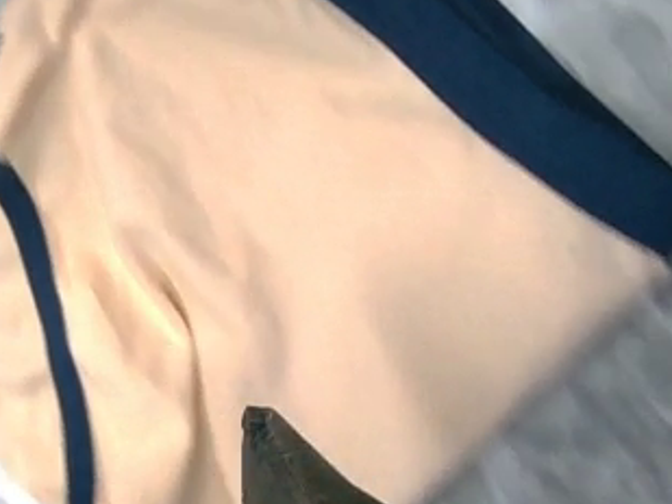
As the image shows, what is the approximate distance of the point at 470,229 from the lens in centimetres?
21.8

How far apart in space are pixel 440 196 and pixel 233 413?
0.242 feet

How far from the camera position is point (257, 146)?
0.23 m

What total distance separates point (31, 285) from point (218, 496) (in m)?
0.07

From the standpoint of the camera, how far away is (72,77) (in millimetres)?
231

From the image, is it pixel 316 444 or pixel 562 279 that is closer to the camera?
pixel 562 279

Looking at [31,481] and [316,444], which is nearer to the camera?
[316,444]

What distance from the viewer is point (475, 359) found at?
22.1 centimetres

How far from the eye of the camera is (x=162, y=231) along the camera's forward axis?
23.5cm

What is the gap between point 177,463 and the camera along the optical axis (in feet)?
0.78

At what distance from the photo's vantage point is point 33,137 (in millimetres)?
229

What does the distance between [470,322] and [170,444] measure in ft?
0.27

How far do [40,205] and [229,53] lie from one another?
6.1 centimetres

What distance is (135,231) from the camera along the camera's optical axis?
237 millimetres

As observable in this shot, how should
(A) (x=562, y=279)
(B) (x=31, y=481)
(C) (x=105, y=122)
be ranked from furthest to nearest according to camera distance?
(B) (x=31, y=481), (C) (x=105, y=122), (A) (x=562, y=279)

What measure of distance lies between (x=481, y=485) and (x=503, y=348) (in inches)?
1.86

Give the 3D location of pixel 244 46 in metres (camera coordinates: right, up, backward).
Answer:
(-0.022, 0.048, -0.225)

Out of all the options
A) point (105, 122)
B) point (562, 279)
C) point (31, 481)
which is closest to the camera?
point (562, 279)

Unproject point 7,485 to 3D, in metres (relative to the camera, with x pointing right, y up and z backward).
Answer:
(-0.101, -0.072, -0.276)

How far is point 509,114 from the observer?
0.693 feet

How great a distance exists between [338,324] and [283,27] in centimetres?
7.1

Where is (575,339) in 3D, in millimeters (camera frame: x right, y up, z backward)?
(51, -20, -221)
